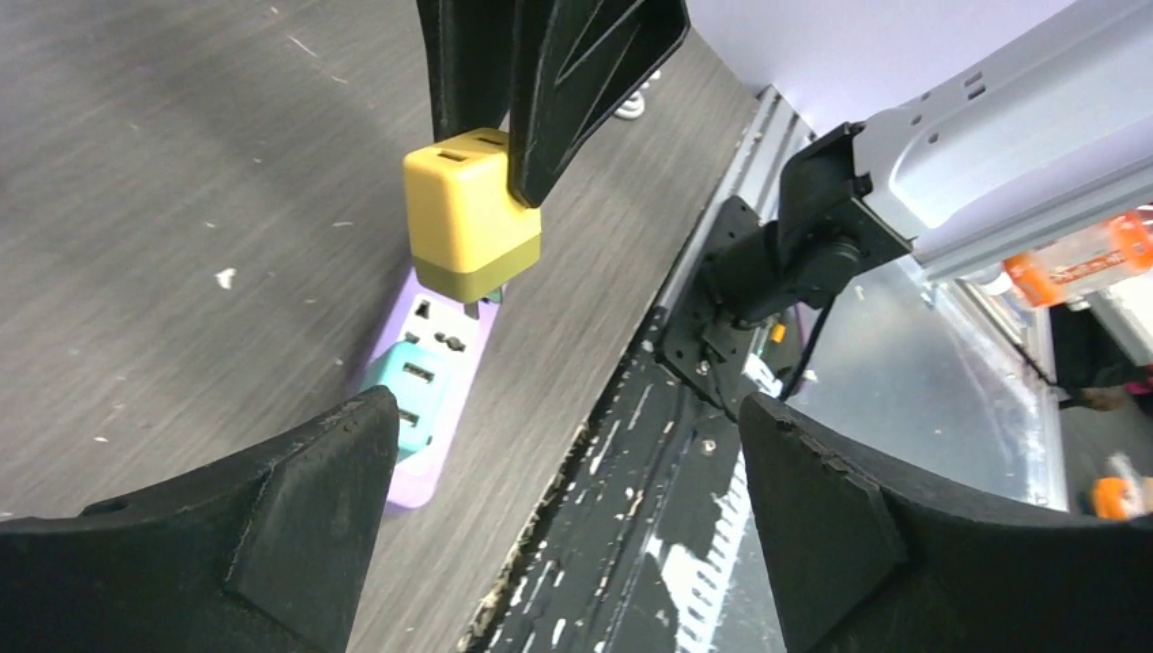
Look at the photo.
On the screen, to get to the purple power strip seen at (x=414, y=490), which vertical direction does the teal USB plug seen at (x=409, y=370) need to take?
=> Down.
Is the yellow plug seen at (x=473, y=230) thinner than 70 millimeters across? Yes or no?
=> Yes.
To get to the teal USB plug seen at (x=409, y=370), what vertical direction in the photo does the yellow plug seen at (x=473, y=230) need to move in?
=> Down.
